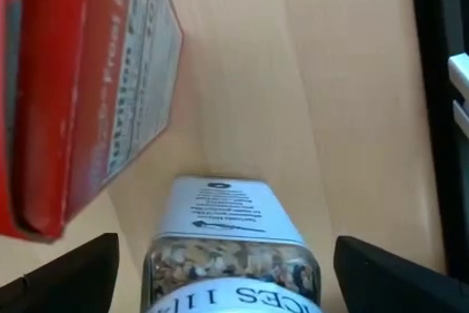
**distance left right from fingers to the upright spice jar at pixel (x=223, y=267) in millimetres? No need to be exact.**
Around 3 mm to the left.

**How far does the red carton at pixel (x=0, y=95) lie from the point of view of this shot in millimetres? No need to be exact.**
33 mm.

**Where do I need to move, side to side and up and down, to be pointing at the red carton at pixel (x=0, y=95) in millimetres? No need to be exact.**
Needs 28 mm to the left and 52 mm up to point at the red carton at pixel (x=0, y=95).

**Need depth of the upright spice jar at pixel (x=223, y=267) from the camera. Give it in millimetres. No need to be exact.**
It's roughly 78 mm from the lens.

